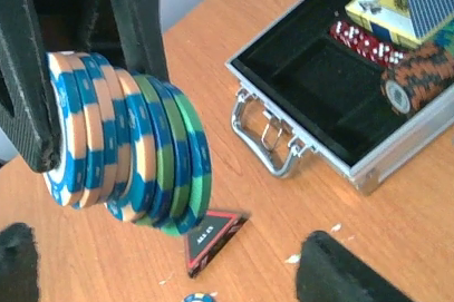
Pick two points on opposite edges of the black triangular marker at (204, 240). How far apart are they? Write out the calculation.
True size ≈ 5.8 cm
Endpoints: (185, 262), (232, 211)
Size in the image = √((232 - 185)² + (262 - 211)²) = 69 px
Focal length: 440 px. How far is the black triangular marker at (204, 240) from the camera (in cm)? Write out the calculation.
Depth = focal length × true size / size in the image = 440 × 5.8 / 69 = 37.0 cm
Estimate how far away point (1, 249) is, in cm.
7.7
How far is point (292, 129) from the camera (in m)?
0.36
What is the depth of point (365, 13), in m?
0.40
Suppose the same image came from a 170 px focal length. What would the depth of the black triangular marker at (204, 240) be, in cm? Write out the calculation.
Depth = focal length × true size / size in the image = 170 × 5.8 / 69 = 14.3 cm
